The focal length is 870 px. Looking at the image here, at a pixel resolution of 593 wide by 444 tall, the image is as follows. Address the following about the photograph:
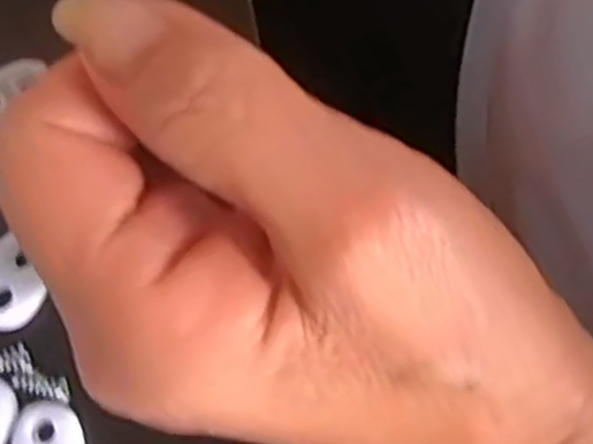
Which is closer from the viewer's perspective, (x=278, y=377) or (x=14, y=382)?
(x=278, y=377)

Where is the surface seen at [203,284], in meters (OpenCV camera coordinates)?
(-0.014, 0.009, 0.132)

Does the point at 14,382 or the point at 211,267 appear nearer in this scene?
the point at 211,267

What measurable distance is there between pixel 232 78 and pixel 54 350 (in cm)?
10.3

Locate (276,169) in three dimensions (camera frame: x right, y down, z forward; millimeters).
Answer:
(-3, -8, 125)

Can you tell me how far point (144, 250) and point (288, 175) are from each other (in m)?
0.026

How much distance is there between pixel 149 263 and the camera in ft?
0.432

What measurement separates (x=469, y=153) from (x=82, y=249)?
24.3 cm

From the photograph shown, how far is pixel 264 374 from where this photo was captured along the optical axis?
13.4 cm

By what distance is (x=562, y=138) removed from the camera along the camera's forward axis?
0.281 meters

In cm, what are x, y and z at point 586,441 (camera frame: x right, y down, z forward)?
(5.0, 3.8, 15.2)

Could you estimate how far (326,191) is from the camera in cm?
12.5

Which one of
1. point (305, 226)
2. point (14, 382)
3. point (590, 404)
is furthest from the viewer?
point (14, 382)

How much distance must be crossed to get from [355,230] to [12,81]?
124 mm

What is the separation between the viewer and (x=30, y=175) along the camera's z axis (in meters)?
0.136

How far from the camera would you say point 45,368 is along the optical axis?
203 mm

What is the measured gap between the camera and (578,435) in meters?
0.152

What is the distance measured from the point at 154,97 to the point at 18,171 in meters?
0.025

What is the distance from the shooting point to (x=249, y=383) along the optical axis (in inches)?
5.28

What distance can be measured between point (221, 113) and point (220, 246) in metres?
0.023

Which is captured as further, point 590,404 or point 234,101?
point 590,404

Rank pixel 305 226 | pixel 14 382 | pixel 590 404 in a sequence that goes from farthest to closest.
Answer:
pixel 14 382, pixel 590 404, pixel 305 226

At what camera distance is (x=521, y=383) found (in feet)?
0.477
